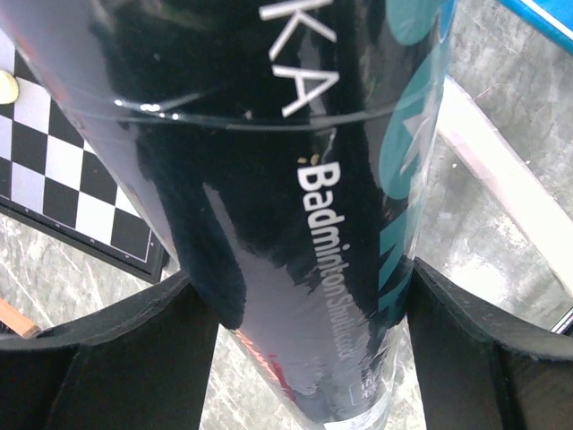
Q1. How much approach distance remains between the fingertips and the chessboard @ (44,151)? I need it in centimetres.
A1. It's 15.6 centimetres.

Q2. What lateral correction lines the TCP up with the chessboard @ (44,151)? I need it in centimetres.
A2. Something like 23.1 centimetres to the left.

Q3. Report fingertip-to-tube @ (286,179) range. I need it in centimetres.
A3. I estimate 8.5 centimetres.

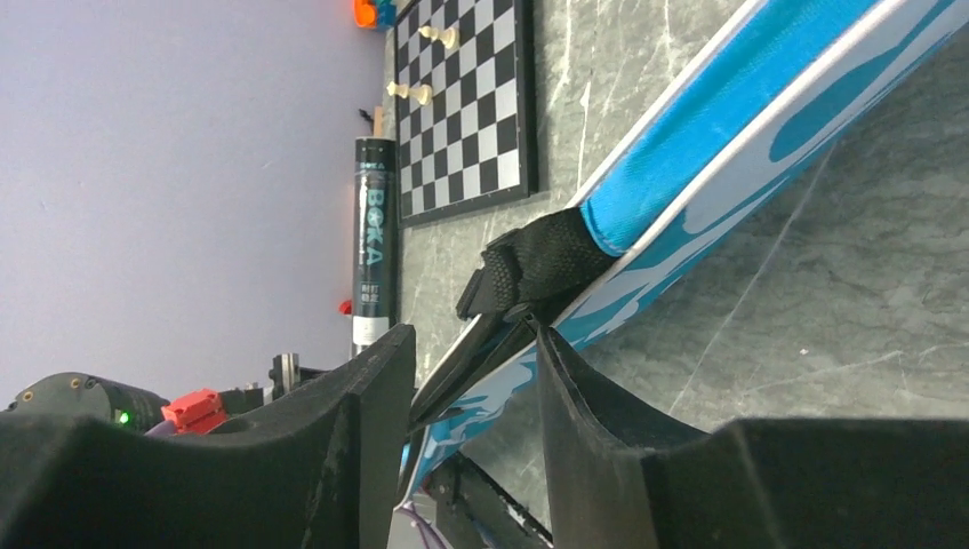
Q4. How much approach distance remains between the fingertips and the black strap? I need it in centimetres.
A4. It's 1.6 centimetres.

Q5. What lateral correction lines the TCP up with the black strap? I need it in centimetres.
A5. Something like 1.7 centimetres to the right.

